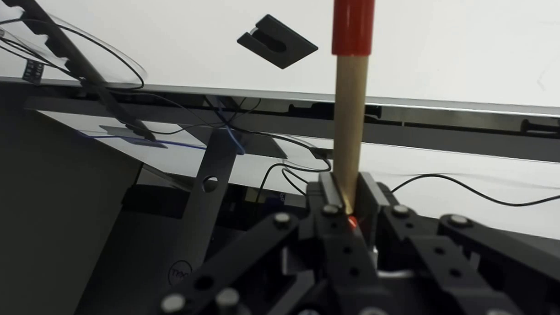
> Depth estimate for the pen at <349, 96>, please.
0.141 m
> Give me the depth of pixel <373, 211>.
0.138 m
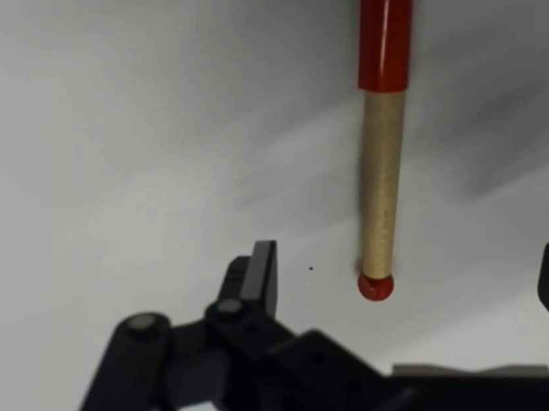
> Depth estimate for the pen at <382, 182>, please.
0.172 m
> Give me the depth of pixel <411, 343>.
0.213 m
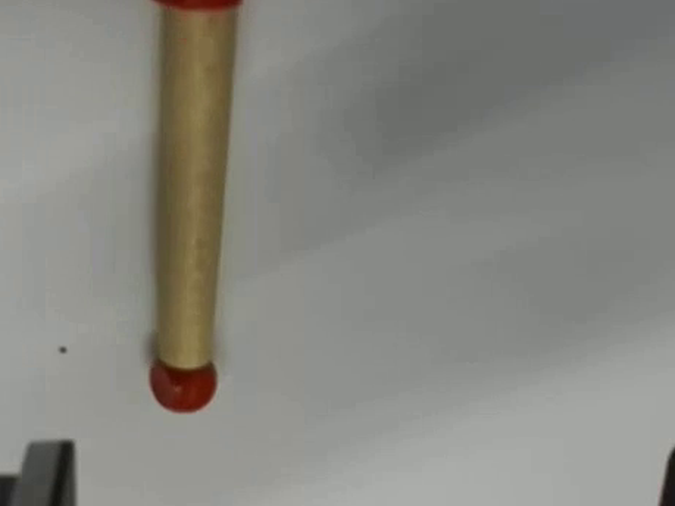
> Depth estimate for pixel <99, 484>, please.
0.239 m
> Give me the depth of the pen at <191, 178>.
0.206 m
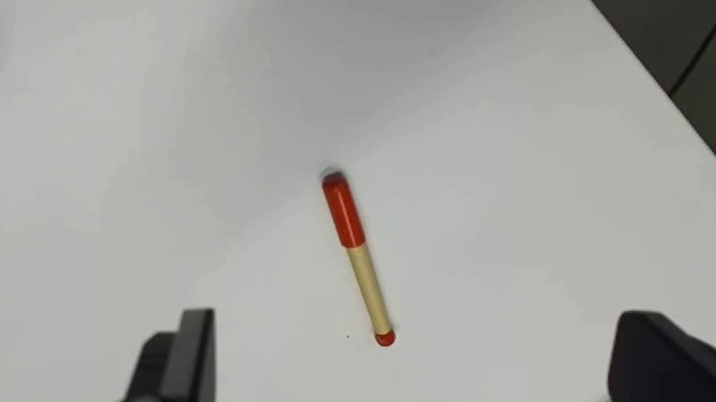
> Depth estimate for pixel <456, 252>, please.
0.499 m
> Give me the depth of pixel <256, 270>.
0.490 m
